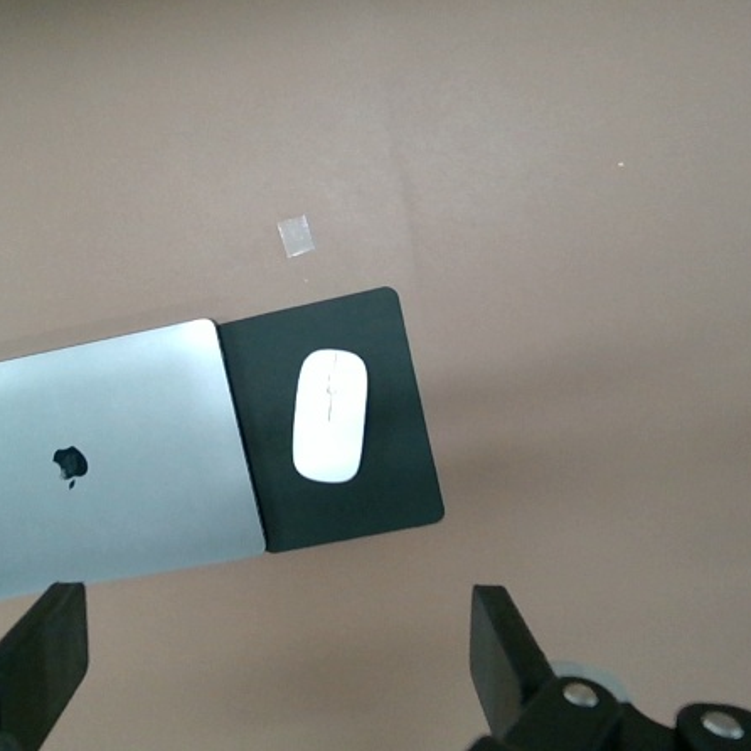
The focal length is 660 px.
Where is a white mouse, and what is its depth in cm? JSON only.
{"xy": [334, 379], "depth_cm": 54.8}
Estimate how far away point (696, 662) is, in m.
0.560
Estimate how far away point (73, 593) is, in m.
0.144
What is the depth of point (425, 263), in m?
0.534
